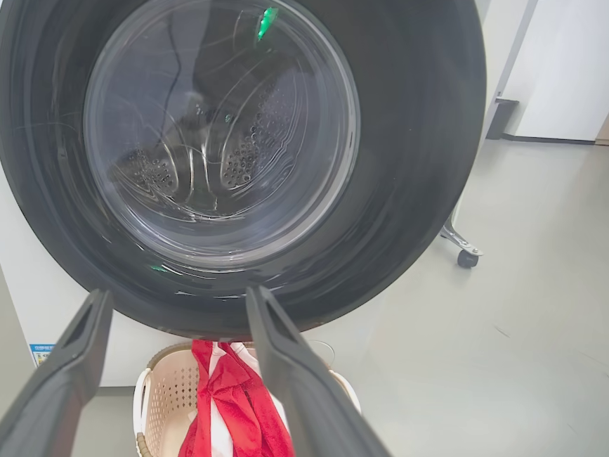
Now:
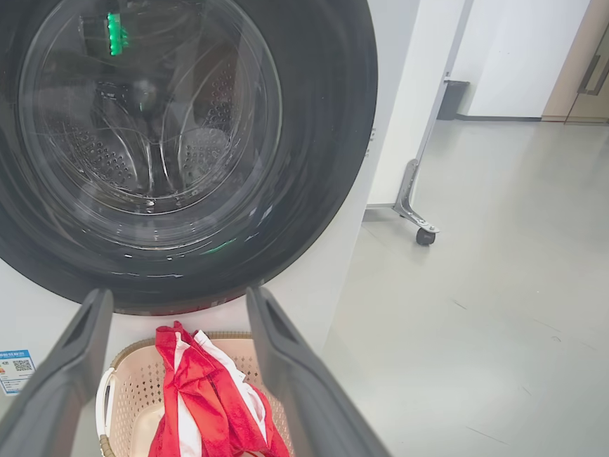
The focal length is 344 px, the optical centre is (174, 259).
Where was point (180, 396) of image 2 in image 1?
[214, 402]
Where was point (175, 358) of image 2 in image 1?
[210, 364]
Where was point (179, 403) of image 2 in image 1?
[212, 409]
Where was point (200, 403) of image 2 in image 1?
[233, 410]
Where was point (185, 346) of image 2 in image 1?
[221, 353]
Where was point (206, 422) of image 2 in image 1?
[239, 429]
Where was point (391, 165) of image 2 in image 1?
hidden
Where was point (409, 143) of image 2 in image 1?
hidden
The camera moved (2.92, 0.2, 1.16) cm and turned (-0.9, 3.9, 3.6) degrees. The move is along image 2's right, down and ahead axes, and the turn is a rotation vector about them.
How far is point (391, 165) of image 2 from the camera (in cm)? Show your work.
In image 1: hidden, so can't triangulate
Depth by eye: about 109.6 cm
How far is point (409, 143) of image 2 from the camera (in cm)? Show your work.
In image 1: hidden, so can't triangulate
Depth by eye: about 105.4 cm
